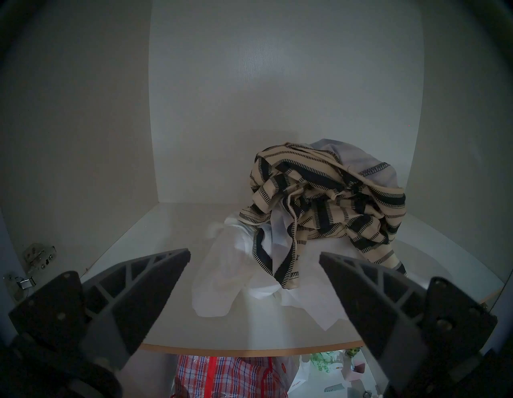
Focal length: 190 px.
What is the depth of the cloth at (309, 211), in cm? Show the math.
Real size ≈ 20.4 cm
Opposite edges: (245, 224), (404, 193)
Size in the image = √((404 − 245)² + (224 − 193)²) = 162 px
Distance = focal length × real size / size in the image = 190 × 20.4 / 162 = 23.9 cm
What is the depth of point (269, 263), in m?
0.223
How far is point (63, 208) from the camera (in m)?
0.279
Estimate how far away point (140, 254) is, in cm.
40.1
